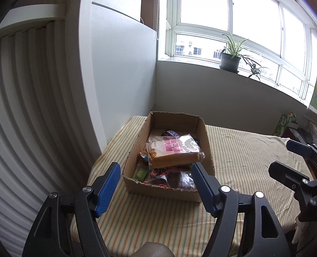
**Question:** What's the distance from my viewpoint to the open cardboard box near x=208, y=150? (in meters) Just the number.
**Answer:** 0.273

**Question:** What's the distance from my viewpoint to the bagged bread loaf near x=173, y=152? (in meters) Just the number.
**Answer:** 0.254

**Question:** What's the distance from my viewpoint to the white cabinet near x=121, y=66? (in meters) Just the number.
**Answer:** 0.344

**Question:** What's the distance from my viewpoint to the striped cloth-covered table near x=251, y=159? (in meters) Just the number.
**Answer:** 0.322

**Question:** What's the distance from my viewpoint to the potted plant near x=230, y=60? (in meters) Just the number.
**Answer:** 0.634

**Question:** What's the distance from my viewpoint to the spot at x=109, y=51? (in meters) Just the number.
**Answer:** 0.258

